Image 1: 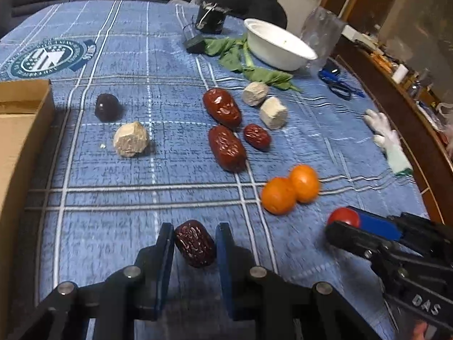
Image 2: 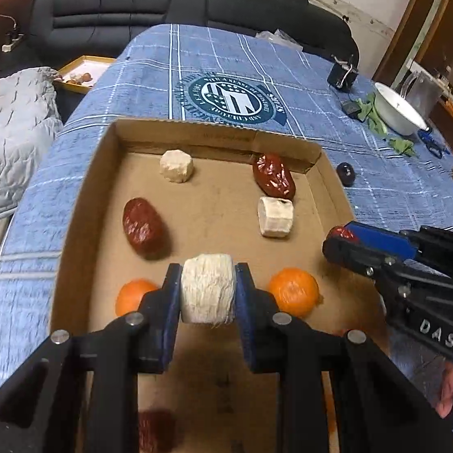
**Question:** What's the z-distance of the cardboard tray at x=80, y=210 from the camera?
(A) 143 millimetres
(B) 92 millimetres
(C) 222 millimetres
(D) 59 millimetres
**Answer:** A

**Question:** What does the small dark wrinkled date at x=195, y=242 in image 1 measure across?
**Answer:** 18 millimetres

